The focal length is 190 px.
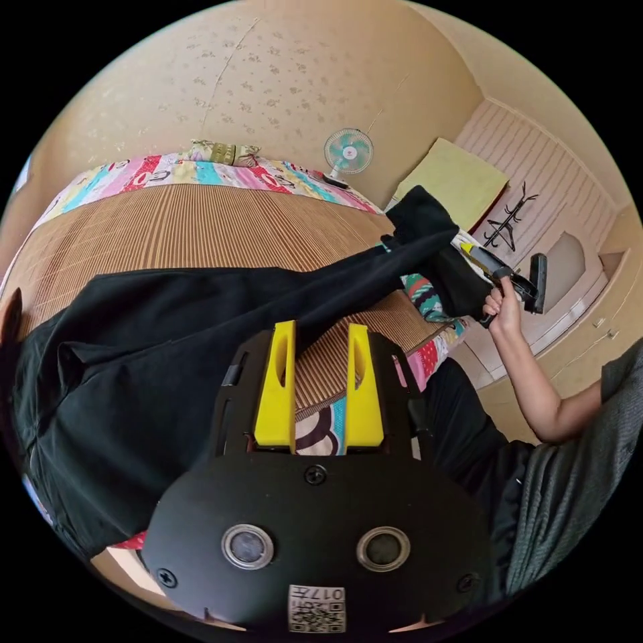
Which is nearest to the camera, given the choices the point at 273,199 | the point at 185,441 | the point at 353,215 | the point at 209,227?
the point at 185,441

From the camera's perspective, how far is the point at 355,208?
107.1 centimetres

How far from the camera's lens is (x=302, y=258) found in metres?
0.487

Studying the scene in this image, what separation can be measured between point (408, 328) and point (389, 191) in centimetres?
242.5

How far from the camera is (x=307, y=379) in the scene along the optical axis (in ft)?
0.959

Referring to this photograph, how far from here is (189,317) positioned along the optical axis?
252 mm

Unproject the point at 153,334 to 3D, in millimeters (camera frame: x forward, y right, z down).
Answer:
(211, -251, 9)

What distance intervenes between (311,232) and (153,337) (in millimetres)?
561

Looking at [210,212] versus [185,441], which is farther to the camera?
[210,212]

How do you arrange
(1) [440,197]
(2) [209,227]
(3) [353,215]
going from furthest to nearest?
(1) [440,197]
(3) [353,215]
(2) [209,227]

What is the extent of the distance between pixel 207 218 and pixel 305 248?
313mm

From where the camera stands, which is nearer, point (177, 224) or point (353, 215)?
point (177, 224)

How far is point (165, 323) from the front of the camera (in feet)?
0.746

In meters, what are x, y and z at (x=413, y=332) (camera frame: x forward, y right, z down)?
(0.479, 0.244, 0.011)

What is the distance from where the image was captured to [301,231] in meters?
0.580

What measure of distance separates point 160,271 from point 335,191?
4.405 feet

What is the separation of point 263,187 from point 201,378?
93.6 centimetres

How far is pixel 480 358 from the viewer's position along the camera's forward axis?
7.180ft

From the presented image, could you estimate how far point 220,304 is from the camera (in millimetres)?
292

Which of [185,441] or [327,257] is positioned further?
[327,257]

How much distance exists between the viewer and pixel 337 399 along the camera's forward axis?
0.291 meters

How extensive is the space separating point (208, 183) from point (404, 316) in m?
0.939

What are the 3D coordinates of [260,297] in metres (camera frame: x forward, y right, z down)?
(0.333, -0.115, -0.057)
